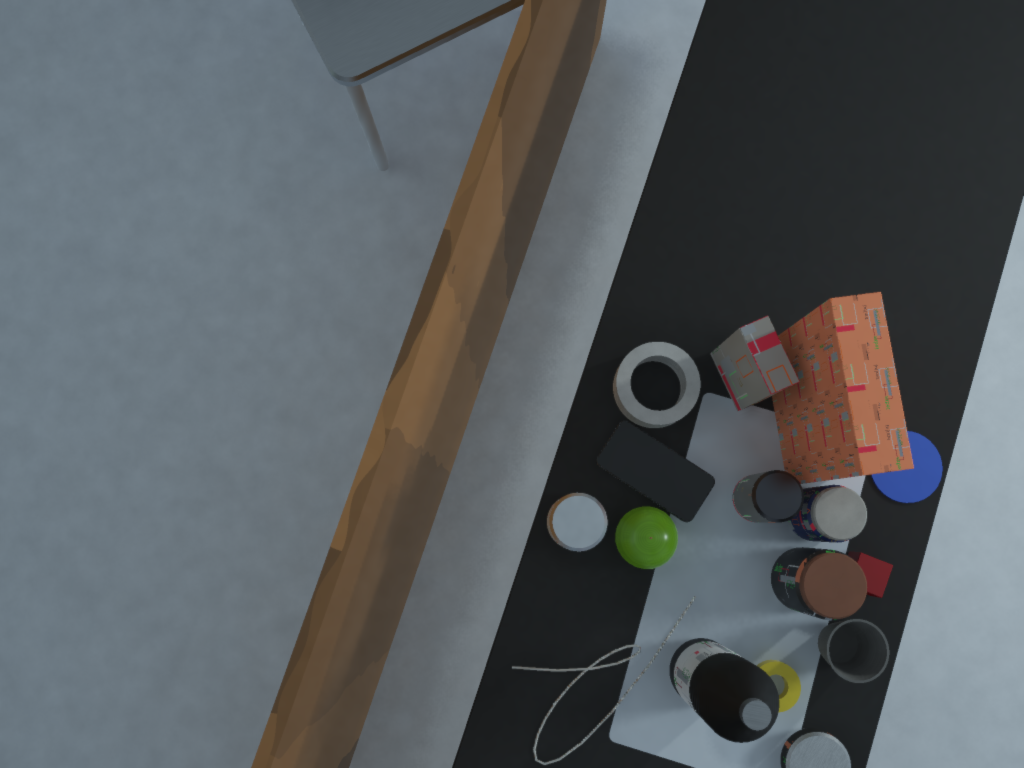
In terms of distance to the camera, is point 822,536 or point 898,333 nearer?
point 822,536

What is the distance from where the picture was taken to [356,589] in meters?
1.265

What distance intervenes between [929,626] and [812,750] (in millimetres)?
900

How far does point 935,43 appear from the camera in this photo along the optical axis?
146.6 centimetres

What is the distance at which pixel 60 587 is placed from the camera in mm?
2078

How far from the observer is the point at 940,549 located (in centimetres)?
208.0

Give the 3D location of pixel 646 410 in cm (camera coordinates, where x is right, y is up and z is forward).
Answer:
(18.2, -3.6, 134.4)

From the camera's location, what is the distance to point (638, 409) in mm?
1344

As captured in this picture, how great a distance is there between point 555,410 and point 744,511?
33.00 inches

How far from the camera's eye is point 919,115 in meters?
1.451

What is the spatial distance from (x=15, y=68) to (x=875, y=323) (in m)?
2.005

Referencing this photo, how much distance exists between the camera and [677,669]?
128.3cm

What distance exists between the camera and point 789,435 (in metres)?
1.333

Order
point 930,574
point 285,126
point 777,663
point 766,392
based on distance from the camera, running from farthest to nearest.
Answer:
point 285,126, point 930,574, point 777,663, point 766,392

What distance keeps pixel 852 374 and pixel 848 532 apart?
255 millimetres

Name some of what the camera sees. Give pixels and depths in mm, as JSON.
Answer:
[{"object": "phone", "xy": [655, 471], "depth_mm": 1372}]

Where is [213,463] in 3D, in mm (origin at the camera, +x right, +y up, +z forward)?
(-635, -169, 2113)

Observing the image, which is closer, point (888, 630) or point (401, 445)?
point (401, 445)
